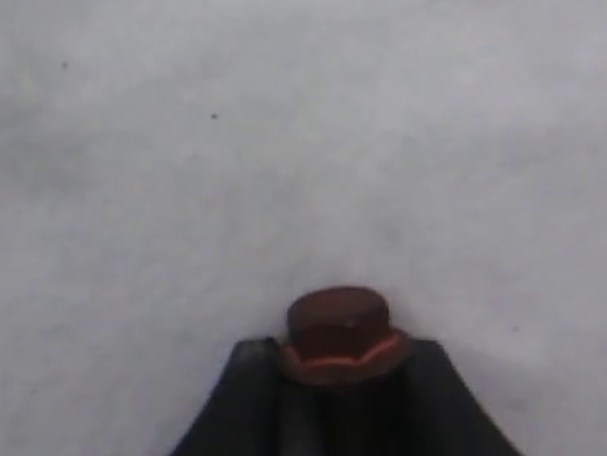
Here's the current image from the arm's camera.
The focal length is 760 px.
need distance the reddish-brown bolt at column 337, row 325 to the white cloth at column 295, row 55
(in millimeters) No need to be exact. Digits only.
38

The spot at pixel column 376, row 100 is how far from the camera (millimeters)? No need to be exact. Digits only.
107

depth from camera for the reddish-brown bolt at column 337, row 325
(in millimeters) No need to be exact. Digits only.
104

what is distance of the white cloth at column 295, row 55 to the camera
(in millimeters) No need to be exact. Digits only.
106

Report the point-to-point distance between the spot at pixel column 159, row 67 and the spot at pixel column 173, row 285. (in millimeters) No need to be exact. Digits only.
32

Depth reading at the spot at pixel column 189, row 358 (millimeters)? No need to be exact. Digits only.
118

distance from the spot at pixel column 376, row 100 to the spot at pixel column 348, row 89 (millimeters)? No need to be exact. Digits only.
4

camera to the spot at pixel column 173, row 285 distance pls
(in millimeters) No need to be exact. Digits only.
115

